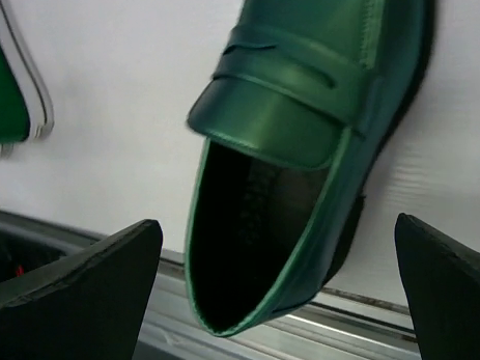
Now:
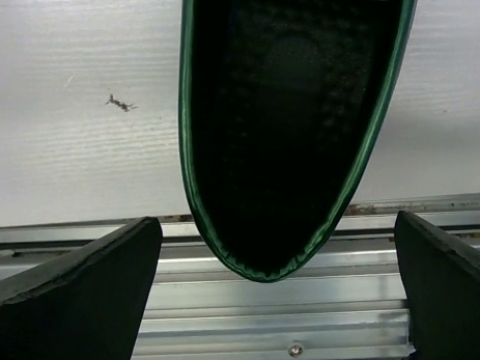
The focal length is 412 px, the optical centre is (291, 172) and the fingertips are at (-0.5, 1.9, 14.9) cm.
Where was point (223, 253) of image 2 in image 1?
[194, 310]
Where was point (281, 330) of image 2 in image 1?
out of view
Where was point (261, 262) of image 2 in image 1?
[218, 322]
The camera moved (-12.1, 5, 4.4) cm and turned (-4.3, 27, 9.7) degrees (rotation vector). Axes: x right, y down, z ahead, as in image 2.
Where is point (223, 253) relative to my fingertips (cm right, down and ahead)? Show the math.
Match in image 1: (194, 310)
Lens distortion: small
Corrected for the turn = (194, 310) rotated by (4.3, -27, -9.7) degrees = (-18, 342)
Disparity in x = -18 − 223 = -241 px
Pixels from centre = -18 − 291 = -309 px
Depth = (focal length × move right − pixels from centre × move ahead) ÷ disparity = (412 × (-12.1) − (-309) × 4.4) ÷ (-241) = (-4985.2 − (-1359.6)) ÷ (-241) = -3625.6 ÷ (-241) = 15.0 cm
Right of the camera = (x − centre x) × depth ÷ focal length = (223 − 291) × 15.0 ÷ 412 = -2.5 cm
Down from the camera = (y − centre y) × depth ÷ focal length = (253 − 172) × 15.0 ÷ 412 = 2.9 cm
Offset = (right, down, depth) − fingertips = (-2.5, 2.9, 15.0) − (-0.5, 1.9, 14.9) = (-2.0, 1.0, 0.1) cm
Between the fingers? yes
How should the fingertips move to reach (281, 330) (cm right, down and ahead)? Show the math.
Match in image 1: out of view, so can't triangulate
Estimated depth ≈ 28.4 cm
Right of the camera = (x − centre x) × depth ÷ focal length = (281 − 291) × 28.4 ÷ 412 = -0.7 cm
Down from the camera = (y − centre y) × depth ÷ focal length = (330 − 172) × 28.4 ÷ 412 = 10.9 cm
Offset = (right, down, depth) − fingertips = (-0.7, 10.9, 28.4) − (-0.5, 1.9, 14.9) = (-0.2, 9.0, 13.5) cm
Between the fingers? no
